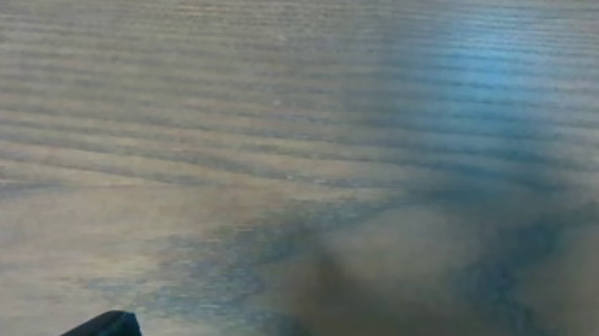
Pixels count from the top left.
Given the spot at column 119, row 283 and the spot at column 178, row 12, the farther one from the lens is the spot at column 178, row 12.
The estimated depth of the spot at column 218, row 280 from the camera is 19.8 cm.
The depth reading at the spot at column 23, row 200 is 22.0 cm.
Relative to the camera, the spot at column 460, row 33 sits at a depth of 22.3 cm.
